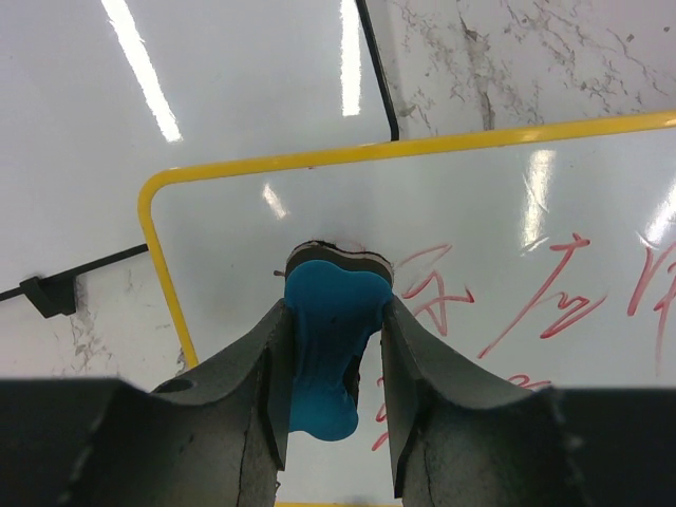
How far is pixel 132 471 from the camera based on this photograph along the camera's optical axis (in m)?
0.039

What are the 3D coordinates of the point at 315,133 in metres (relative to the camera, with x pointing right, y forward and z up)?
(-0.019, 0.275, 0.081)

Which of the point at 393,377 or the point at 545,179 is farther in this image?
the point at 545,179

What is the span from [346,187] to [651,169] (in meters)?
0.122

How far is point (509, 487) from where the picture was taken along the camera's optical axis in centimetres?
4.7

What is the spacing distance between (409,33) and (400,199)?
23.4 cm

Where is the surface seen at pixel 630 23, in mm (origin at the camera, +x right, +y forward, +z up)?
(224, 321, 181)

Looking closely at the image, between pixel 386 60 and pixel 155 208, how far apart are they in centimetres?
24.2

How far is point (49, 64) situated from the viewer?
245 millimetres

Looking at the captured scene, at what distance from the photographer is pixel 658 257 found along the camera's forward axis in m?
0.177

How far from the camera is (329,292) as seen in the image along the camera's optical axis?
12.9 centimetres

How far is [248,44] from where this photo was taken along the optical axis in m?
0.253

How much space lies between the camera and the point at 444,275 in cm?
18.0

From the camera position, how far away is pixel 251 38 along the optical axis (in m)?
0.252

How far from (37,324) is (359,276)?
0.313m

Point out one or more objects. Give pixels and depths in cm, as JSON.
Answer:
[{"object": "red characters", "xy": [566, 306], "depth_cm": 18.5}, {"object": "blue eraser", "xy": [330, 338], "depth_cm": 13.3}, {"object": "whiteboard", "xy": [465, 202], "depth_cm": 17.0}]

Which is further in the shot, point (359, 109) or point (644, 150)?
point (359, 109)

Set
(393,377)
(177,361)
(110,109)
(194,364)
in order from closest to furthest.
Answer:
(393,377), (194,364), (110,109), (177,361)
